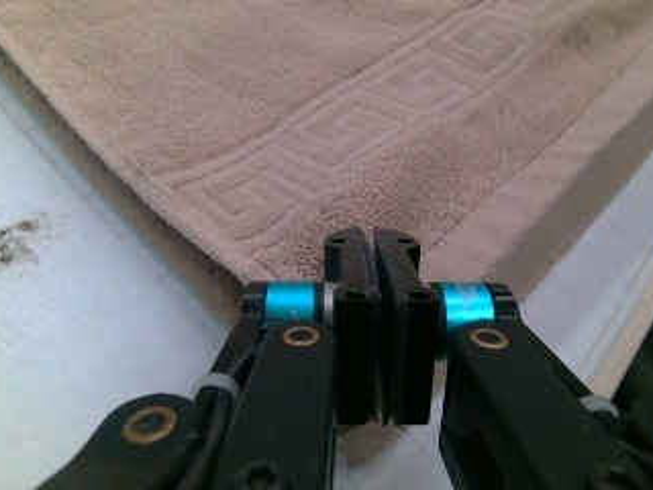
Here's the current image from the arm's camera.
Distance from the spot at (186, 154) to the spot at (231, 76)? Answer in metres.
Approximately 0.050 m
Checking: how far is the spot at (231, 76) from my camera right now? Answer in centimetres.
Approximately 20.1 cm
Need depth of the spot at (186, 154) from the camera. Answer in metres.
Approximately 0.174 m
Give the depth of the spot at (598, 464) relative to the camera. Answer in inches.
Approximately 1.9 in
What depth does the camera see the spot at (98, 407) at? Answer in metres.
Approximately 0.124 m
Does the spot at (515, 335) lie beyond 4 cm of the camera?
Yes
